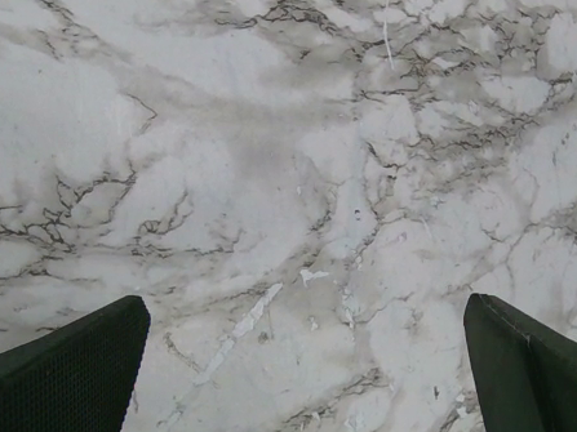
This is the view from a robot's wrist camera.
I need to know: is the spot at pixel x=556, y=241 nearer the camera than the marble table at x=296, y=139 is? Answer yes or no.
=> no
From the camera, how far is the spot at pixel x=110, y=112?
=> 231 mm
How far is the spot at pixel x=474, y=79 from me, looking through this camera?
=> 349 mm
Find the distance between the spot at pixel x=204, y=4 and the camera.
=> 250 mm
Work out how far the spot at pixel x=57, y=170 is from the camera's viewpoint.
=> 222 mm
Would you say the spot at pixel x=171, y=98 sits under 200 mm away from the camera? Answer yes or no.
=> no
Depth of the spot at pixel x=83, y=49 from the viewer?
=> 225 mm
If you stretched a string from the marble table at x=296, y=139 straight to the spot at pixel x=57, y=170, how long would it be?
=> 111 mm
